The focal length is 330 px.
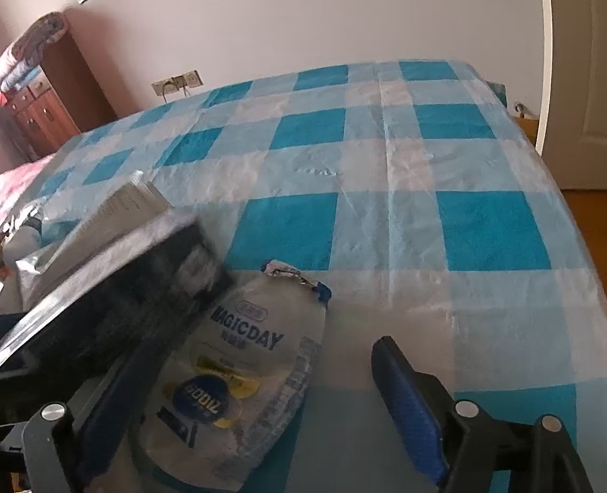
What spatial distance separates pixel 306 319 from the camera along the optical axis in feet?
0.41

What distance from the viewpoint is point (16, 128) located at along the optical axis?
1780mm

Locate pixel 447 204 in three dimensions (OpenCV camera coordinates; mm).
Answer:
(80, -23, 170)

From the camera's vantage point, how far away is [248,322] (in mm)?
120

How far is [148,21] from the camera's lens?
1.24 meters

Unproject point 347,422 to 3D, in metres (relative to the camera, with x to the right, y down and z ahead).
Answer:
(0.018, 0.065, 0.109)

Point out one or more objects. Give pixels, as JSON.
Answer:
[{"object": "soft clear MAGICDAY plastic pouch", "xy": [244, 383]}]

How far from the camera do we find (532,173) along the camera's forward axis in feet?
0.56

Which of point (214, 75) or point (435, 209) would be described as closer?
point (435, 209)

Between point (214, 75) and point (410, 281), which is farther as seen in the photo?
point (214, 75)

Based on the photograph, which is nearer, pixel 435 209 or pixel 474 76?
pixel 435 209

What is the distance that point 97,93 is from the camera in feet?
5.49

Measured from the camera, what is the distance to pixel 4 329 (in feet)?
0.38

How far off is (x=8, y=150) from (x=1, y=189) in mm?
1651

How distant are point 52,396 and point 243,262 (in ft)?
0.38

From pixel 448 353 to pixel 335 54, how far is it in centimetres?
137.8

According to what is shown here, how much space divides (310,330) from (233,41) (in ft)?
5.02

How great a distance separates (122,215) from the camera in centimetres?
18.5
